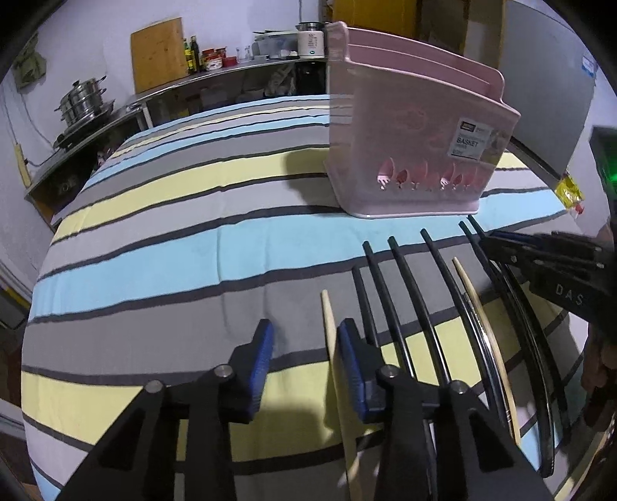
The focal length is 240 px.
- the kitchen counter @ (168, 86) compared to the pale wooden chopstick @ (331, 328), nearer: the pale wooden chopstick
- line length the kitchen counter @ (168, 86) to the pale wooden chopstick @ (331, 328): 120 cm
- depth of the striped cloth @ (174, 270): 14 cm
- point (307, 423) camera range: 9 cm
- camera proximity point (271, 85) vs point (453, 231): point (453, 231)
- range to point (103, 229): 17 cm
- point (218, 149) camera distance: 24 cm
